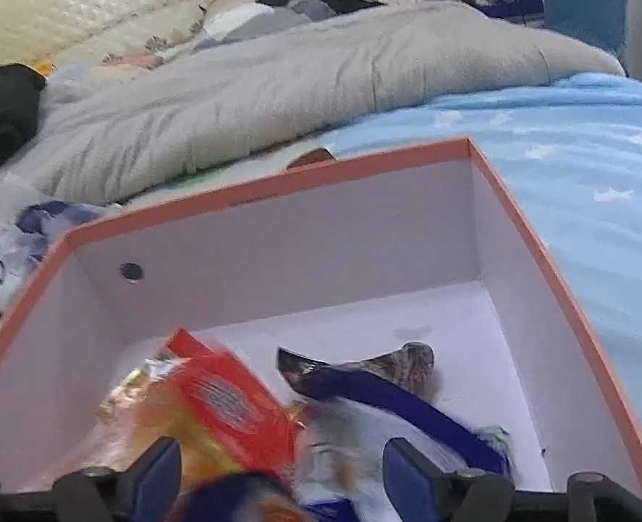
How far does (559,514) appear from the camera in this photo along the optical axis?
0.257ft

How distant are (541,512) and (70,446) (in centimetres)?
32.3

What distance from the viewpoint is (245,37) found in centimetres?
112.3

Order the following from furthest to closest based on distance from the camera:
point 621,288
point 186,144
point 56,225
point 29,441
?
1. point 186,144
2. point 56,225
3. point 621,288
4. point 29,441

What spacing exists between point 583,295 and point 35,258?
46.5 centimetres

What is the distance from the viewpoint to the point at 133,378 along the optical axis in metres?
0.379

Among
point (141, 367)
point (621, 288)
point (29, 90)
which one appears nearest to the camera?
point (621, 288)

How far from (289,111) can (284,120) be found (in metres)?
0.013

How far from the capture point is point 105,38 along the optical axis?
165.3 cm

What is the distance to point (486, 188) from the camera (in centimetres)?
31.2

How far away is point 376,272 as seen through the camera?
15.28 inches

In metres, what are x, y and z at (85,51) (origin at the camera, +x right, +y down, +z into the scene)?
(-0.801, -0.755, 1.654)

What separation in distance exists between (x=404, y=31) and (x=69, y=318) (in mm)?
692

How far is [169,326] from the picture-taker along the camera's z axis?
0.413 metres

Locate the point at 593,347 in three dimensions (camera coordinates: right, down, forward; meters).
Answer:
(0.095, 0.027, 0.167)

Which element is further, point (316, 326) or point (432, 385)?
point (316, 326)

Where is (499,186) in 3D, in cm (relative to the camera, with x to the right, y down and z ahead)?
(9.6, -4.1, 27.7)

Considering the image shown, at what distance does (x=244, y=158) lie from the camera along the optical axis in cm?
69.4

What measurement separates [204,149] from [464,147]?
16.66 inches

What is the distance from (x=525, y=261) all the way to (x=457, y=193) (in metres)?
0.112

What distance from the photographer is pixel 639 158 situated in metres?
0.497

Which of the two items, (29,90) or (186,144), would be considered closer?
(186,144)

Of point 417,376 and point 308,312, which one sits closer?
point 417,376
